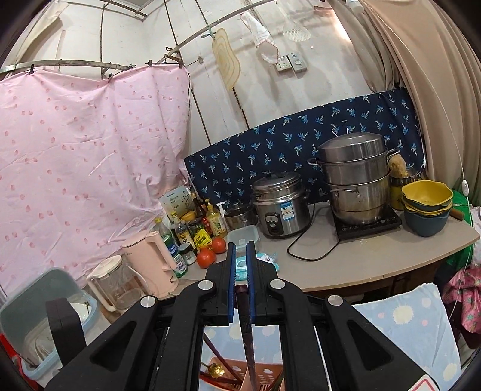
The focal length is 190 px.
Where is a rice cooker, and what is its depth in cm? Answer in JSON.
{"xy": [279, 201], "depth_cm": 75.7}
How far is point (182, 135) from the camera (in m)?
1.114
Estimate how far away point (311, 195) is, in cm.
103.3
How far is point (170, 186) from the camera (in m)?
1.099
